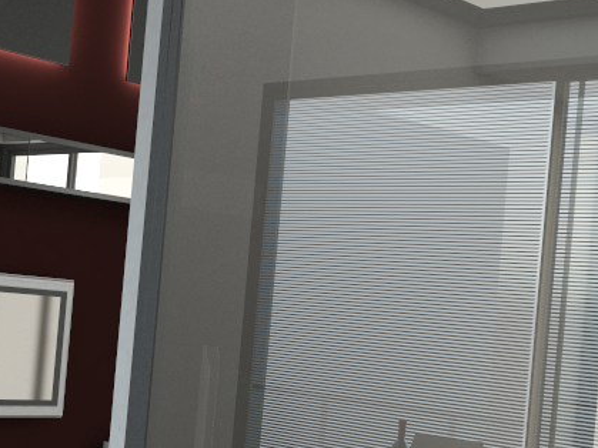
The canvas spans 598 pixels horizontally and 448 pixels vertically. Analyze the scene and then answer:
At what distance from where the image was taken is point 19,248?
7443mm

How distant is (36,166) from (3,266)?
64 centimetres

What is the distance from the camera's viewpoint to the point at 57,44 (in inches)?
298

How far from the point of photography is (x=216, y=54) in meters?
2.54

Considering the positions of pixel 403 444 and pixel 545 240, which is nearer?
pixel 545 240

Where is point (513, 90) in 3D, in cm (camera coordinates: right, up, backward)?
(34, 21, -202)

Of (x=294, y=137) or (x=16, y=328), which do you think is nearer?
(x=294, y=137)

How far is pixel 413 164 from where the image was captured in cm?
215

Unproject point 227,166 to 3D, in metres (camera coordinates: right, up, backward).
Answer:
(-0.14, 0.11, -2.48)

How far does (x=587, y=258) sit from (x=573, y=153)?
0.55ft

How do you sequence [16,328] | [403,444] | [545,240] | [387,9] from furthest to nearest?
[16,328] > [387,9] > [403,444] > [545,240]

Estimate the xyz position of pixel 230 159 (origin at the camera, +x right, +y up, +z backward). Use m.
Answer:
(-0.13, 0.12, -2.48)

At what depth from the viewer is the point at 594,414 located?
1849 millimetres

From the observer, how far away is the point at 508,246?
1.99 m

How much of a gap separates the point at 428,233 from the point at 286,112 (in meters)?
0.43

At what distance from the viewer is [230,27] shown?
252 centimetres

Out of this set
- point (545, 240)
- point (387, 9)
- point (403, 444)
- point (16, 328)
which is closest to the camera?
point (545, 240)

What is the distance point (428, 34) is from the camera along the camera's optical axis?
216cm

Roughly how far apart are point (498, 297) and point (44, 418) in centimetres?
596

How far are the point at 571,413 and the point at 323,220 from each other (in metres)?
0.62

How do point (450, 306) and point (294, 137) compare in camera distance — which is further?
point (294, 137)

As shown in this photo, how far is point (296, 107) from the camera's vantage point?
237 centimetres

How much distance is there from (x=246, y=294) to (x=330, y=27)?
52cm
